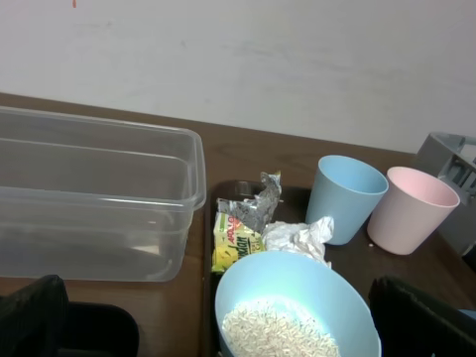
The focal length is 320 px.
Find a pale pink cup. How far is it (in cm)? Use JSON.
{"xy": [422, 208], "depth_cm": 32.6}
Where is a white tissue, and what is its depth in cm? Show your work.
Position in the image: (299, 238)
Edge pixels: (265, 228), (328, 240)
Span in the image = √((328 - 265)² + (240 - 228)²) = 64 px
Real span ≈ 6.7 cm
Depth = focal length × real span / span in the image = 320 × 6.7 / 64 = 33.5 cm
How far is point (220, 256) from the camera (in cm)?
31.1
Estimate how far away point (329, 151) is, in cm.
60.0
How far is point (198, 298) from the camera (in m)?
0.280
